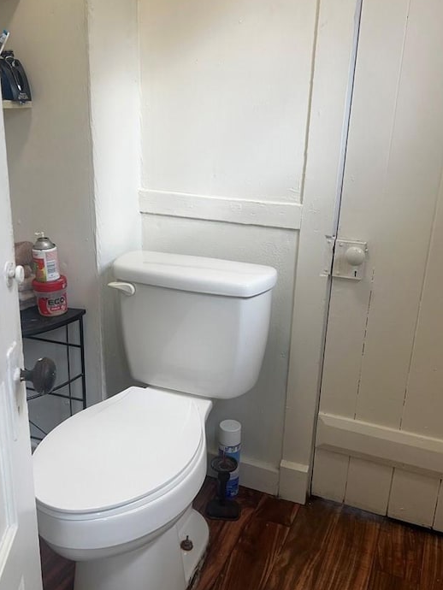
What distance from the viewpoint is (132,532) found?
3.64 ft

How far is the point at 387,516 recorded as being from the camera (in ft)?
5.53

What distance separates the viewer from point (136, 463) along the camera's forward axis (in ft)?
3.92

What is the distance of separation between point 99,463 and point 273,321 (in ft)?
2.22

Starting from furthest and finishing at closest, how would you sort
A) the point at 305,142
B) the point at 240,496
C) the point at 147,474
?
1. the point at 240,496
2. the point at 305,142
3. the point at 147,474

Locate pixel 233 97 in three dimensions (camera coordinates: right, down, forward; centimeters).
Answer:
(3, -55, 149)

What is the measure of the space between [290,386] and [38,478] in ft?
2.61

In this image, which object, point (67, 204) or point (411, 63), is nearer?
point (411, 63)

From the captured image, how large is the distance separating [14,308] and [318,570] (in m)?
1.17

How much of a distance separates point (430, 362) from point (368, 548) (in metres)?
0.58

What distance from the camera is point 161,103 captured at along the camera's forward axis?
1.57m

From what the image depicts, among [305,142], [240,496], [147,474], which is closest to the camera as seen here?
[147,474]

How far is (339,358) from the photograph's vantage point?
160cm

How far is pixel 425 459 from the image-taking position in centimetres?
157

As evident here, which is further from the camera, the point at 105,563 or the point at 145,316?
the point at 145,316

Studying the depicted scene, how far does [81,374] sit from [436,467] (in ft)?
3.62

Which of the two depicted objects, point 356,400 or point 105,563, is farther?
point 356,400

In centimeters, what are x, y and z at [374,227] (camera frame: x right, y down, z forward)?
(41, -18, 145)

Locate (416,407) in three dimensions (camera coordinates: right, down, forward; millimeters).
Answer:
(561, 323, 1551)

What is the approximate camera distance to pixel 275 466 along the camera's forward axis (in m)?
1.76

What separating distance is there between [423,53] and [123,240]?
3.13 feet

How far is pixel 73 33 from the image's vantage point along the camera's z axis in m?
1.40

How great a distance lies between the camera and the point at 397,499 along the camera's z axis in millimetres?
1659
